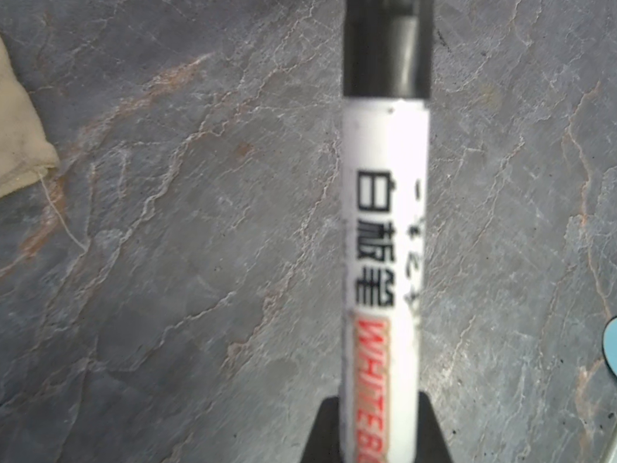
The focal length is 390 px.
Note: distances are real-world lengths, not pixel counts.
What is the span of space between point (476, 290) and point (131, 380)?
172 millimetres

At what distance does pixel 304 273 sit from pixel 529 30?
0.268 metres

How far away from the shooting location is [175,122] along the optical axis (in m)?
0.204

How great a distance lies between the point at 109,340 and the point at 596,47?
41.0 centimetres

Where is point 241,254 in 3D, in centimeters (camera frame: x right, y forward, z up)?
(-3.0, 19.4, -0.9)

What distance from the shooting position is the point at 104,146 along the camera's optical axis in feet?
0.637

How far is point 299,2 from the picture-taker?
242mm

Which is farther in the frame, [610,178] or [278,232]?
[610,178]

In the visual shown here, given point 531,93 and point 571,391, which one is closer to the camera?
point 571,391

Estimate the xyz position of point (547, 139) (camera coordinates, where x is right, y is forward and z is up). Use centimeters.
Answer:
(17.5, 26.3, 6.3)

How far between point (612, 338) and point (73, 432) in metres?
0.282

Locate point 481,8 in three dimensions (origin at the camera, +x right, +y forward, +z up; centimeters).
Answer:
(13.7, 28.3, 16.5)

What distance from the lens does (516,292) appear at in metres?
0.224

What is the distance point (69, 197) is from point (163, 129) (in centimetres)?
4.8

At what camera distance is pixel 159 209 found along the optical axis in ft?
0.629

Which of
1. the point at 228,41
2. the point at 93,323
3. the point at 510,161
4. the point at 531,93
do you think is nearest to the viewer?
the point at 93,323

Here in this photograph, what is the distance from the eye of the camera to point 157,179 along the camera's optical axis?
195mm

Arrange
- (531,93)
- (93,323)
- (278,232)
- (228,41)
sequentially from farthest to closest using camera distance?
(531,93), (228,41), (278,232), (93,323)

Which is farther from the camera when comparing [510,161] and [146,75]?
[510,161]

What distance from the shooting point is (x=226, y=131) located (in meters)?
0.209

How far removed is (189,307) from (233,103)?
9.9 centimetres

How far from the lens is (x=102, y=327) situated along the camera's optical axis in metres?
0.176

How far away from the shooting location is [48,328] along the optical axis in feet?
0.565
